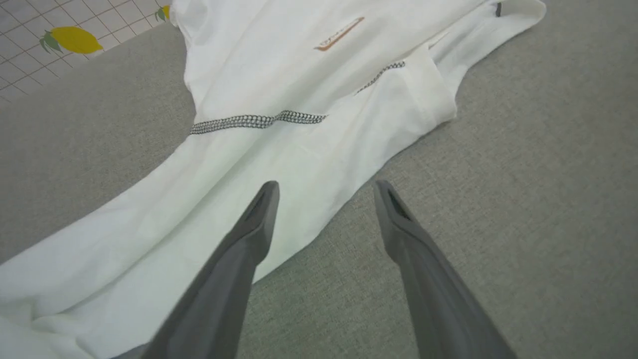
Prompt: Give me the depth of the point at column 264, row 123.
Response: around 16.1 cm

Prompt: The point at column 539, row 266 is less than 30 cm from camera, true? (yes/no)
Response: yes

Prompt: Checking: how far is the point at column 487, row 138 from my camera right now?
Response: around 15.7 cm

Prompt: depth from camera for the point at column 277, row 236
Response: around 14.2 cm

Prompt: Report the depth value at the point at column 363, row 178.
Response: around 15.3 cm

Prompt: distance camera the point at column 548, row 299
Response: around 12.3 cm

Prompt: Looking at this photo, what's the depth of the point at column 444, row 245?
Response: around 13.5 cm

